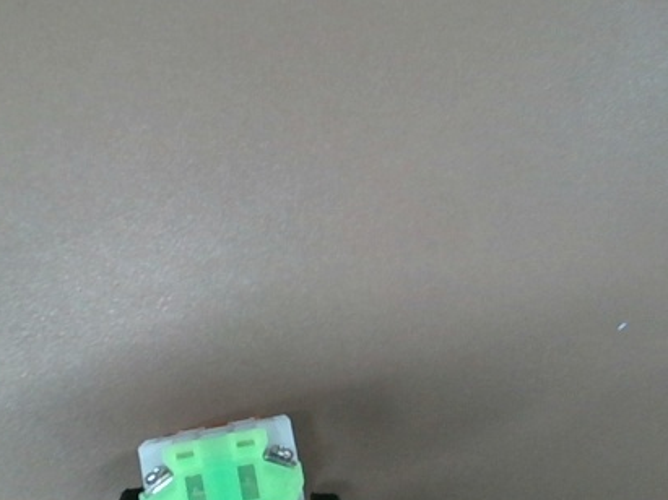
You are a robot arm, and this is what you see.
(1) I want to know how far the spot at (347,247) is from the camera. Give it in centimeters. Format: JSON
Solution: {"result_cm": 17.5}
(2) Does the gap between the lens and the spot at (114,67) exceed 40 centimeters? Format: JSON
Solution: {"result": false}
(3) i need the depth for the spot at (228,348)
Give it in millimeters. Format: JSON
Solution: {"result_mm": 166}
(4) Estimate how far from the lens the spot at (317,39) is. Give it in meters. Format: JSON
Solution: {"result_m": 0.180}
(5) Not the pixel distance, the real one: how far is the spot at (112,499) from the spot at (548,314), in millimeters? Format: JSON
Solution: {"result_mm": 130}
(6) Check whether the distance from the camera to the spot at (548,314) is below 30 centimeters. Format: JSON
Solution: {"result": true}
